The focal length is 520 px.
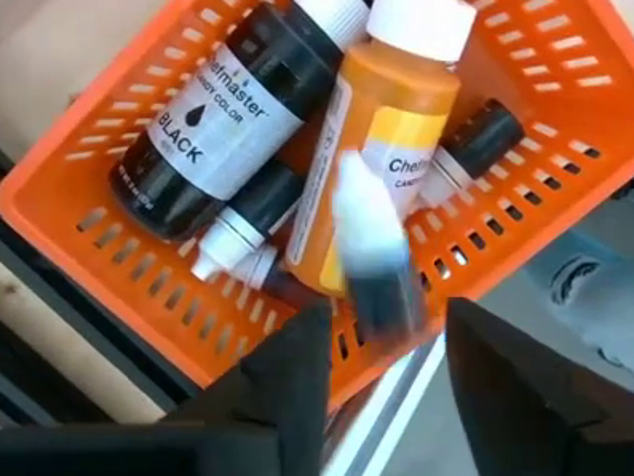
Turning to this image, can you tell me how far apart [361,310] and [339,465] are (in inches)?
1.94

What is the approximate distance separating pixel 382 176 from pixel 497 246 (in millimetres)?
43

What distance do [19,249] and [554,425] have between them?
21.8 cm

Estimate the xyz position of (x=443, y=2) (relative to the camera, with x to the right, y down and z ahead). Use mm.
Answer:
(34, -63, 136)

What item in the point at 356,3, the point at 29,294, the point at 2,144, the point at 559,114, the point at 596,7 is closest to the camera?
the point at 596,7

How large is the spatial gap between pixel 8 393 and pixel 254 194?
0.521 ft

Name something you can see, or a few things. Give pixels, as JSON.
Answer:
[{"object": "orange slotted plastic basket", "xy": [126, 211]}]

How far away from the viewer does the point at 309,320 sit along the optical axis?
9.4 cm

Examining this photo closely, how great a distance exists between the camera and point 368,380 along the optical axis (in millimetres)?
166

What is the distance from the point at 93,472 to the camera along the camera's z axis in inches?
1.46

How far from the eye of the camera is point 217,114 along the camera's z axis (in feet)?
0.523

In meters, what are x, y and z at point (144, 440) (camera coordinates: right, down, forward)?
(-0.012, 0.014, 0.036)

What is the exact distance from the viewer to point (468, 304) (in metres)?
0.100

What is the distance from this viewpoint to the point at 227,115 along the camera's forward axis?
159 millimetres

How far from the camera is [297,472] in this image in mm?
70

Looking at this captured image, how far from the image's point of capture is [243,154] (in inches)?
6.54

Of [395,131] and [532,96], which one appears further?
[532,96]

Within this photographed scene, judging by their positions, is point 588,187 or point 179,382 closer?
point 588,187
